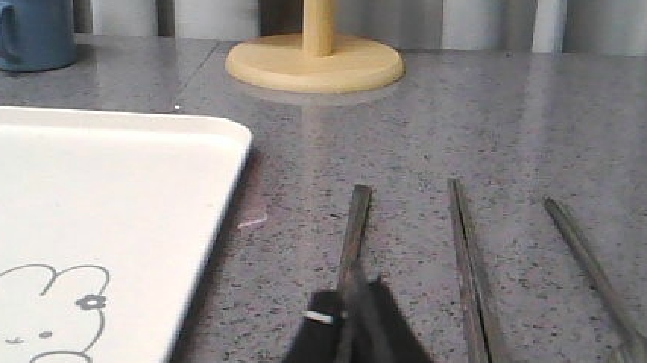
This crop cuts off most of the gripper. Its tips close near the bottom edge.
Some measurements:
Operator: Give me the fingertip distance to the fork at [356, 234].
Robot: 23.7 centimetres.
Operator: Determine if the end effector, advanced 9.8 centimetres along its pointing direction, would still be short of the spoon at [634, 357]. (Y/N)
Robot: Y.
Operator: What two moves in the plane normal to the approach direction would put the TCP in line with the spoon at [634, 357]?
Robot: Right by 10.3 centimetres, then down by 9.9 centimetres.
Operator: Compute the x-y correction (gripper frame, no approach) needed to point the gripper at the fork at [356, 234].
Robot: Right by 0.3 centimetres, then down by 9.5 centimetres.
